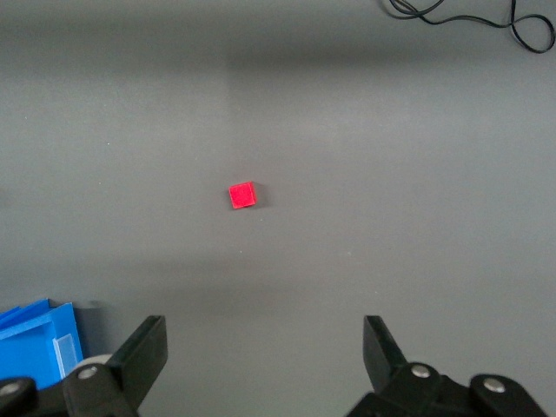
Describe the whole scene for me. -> A mostly empty grey surface has a small pinkish-red cube lying near the middle. A black cable curls in at the top right, and a blue plastic object that looks like a bin is cut off at the lower left. Two dark gripper fingers with silver screws reach in from the bottom edge, with an open gap between them.
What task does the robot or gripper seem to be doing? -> It may be getting ready to pick up a small object, though nothing has been grasped yet.
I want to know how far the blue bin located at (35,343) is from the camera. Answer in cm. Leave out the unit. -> 59.5
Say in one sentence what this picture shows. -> A view from above of a plain grey surface with a small bright red cube, part of a blue plastic object, a black cable and two black gripper fingers.
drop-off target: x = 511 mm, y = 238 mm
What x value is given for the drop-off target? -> 511 mm
